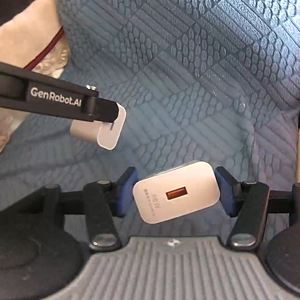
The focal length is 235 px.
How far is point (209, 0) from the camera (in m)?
0.224
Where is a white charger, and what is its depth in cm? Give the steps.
Location: (175, 192)
Endpoints: (136, 204), (216, 179)
Size in pixels = sqrt((216 - 136)^2 + (204 - 179)^2) = 84 px
True size: about 4.4 cm
Distance from the camera = focal length * true size / size in pixels = 235 * 4.4 / 84 = 12.3 cm
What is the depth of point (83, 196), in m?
0.082
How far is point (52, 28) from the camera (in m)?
0.286
